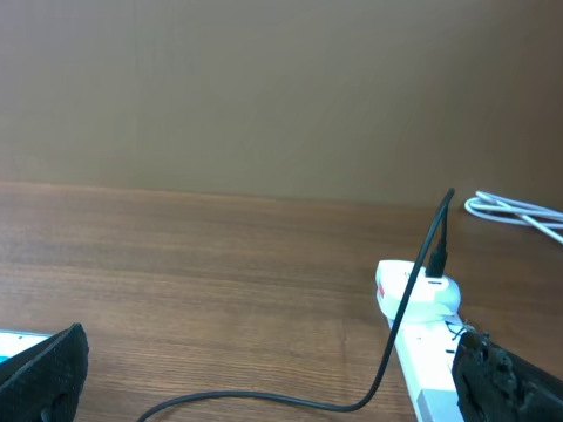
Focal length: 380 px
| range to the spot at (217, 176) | 63.0 cm. |
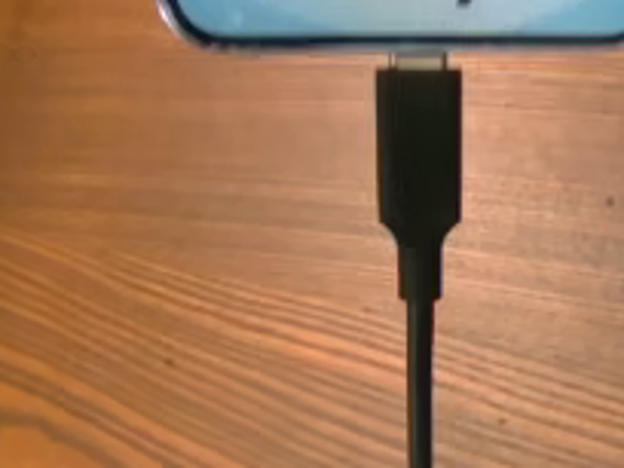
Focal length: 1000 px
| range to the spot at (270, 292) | 50.6 cm. |
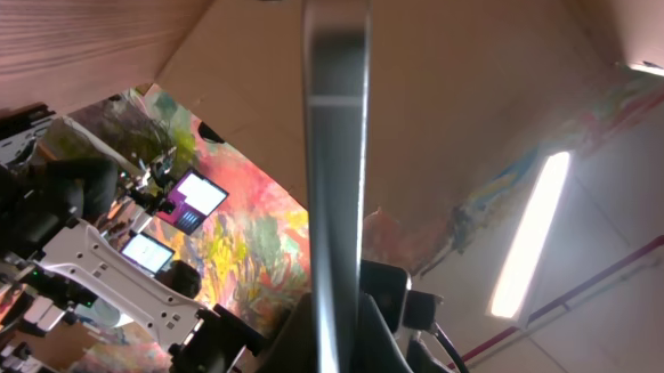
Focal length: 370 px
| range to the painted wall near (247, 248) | 299.9 cm. |
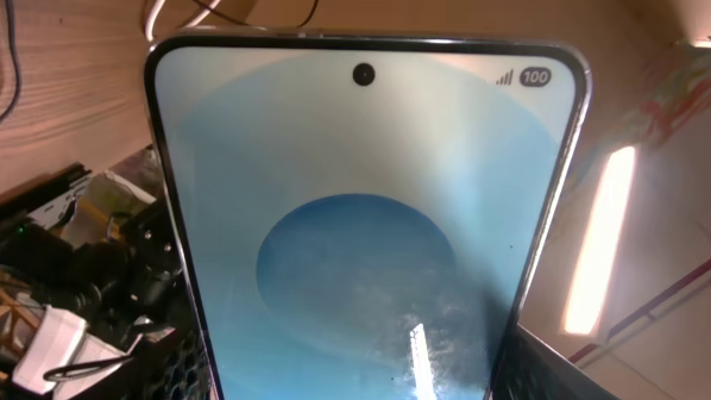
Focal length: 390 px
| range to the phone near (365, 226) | 7.2 cm. |
